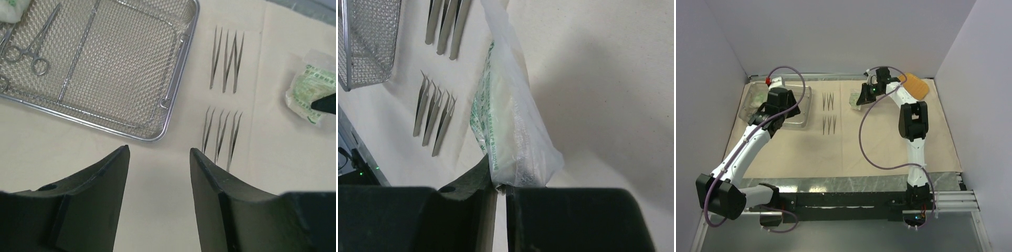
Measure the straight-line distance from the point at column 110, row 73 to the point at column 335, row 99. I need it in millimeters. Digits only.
390
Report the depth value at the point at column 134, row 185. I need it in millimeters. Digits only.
345
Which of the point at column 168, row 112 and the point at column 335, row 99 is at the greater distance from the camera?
point at column 335, row 99
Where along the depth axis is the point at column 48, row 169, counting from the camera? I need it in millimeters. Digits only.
318
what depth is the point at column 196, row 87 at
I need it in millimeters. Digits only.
386
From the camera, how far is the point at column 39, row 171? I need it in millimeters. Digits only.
314
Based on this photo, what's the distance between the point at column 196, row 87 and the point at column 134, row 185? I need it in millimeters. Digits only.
210
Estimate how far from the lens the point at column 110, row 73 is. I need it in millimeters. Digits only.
352
